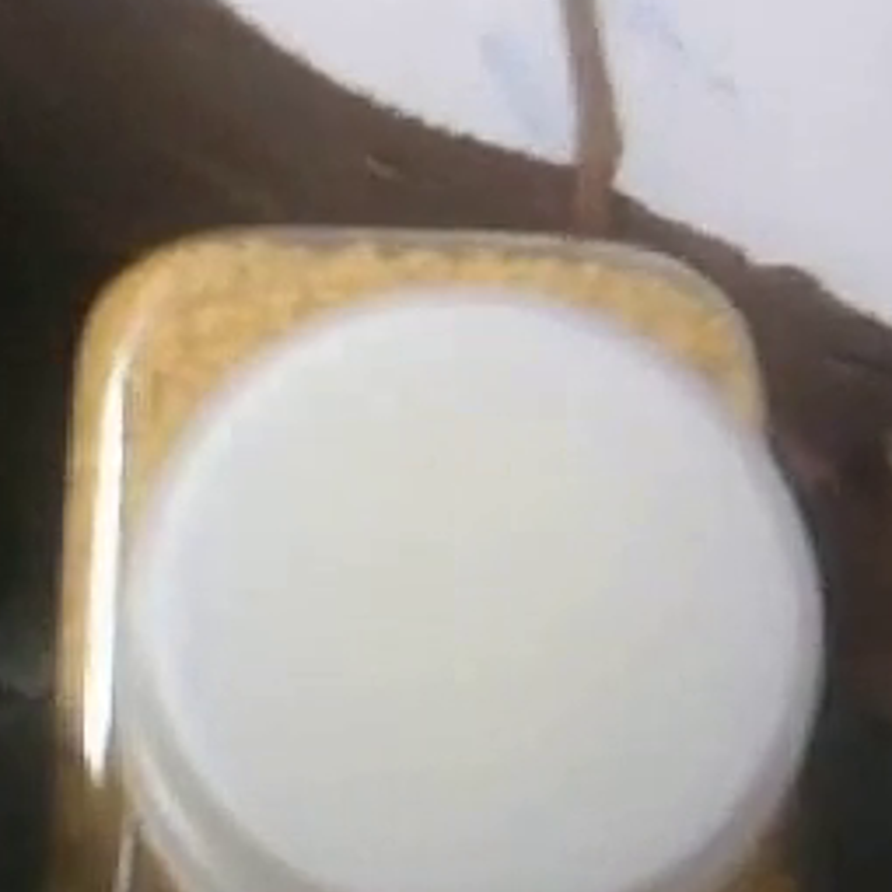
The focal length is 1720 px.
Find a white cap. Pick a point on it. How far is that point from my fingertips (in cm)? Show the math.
Where the fingertips would meet: at (441, 858), depth ≈ 12.0 cm
White cap: at (466, 659), depth ≈ 10.6 cm
Forward = object depth − fingertip depth = 10.6 − 12.0 = -1.4 cm
Right of the fingertips ≈ 0.2 cm
Down from the fingertips ≈ -1.6 cm
Distance = √(forward² + right² + down²) = √((-1.4)² + 0.2² + (-1.6)²) = 2.1 cm
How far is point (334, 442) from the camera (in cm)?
10.9
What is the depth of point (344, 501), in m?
0.109
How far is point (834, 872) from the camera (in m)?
0.114
